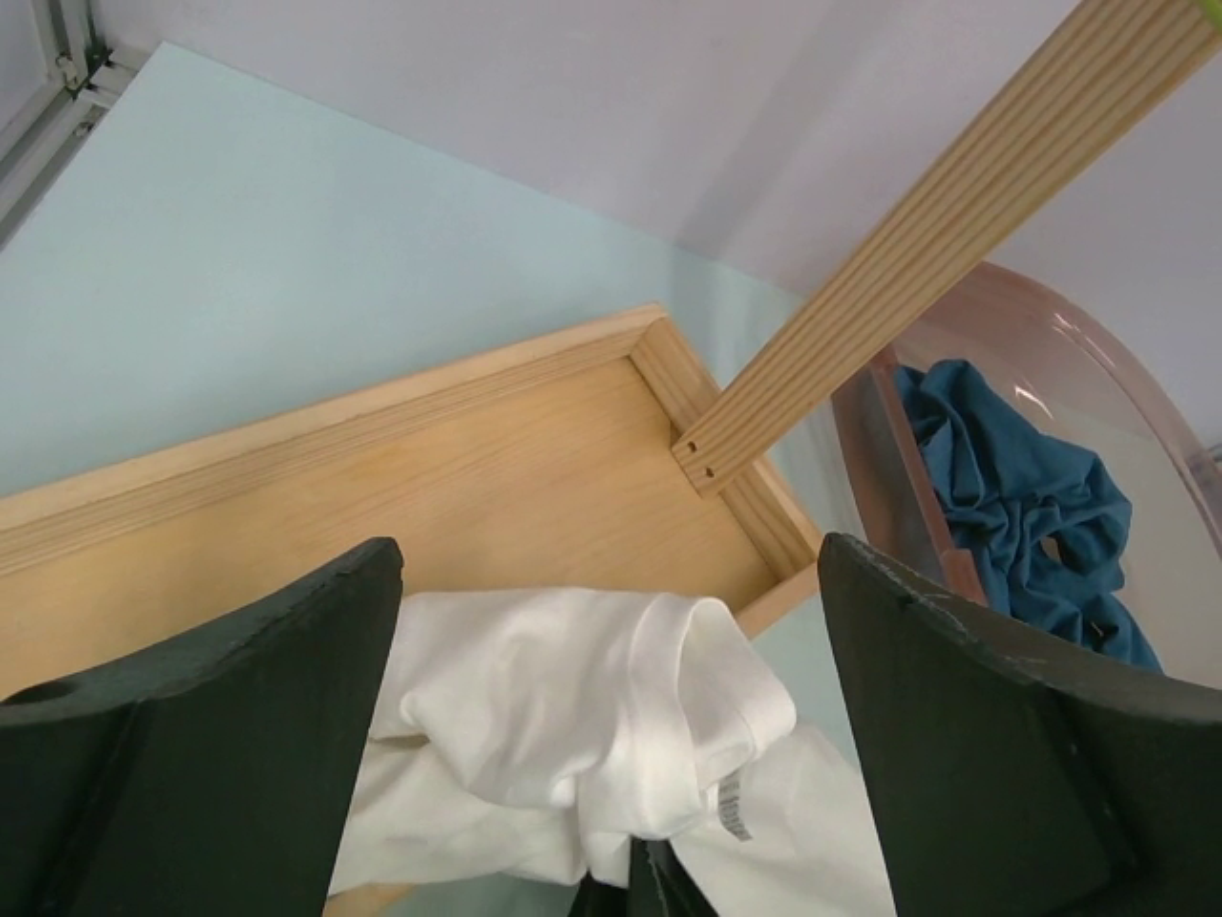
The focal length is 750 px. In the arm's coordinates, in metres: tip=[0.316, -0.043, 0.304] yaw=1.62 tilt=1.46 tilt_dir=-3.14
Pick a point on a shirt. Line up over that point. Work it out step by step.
Shirt: at (573, 705)
Where the gripper would land: (430, 741)
Error right in the image ≈ 0.052 m
Error up in the image ≈ 0.013 m
Image right, in the arm's axes = (cos(yaw), sin(yaw)) = (cos(1.62), sin(1.62)) = (-0.049, 0.999)
Image up, in the arm's axes = (-sin(yaw), cos(yaw)) = (-0.999, -0.049)
Move = error right × image right + error up × image up = 0.052 × (-0.049, 0.999) + 0.013 × (-0.999, -0.049) = (-0.016, 0.051) m
New position = tip + move = (0.316, -0.043) + (-0.016, 0.051) = (0.300, 0.008) m
Length of the move = √((-0.016)² + 0.051²) = 0.053 m
Lined up already (within 0.02 m)? 0.053 ≥ 0.02, so no
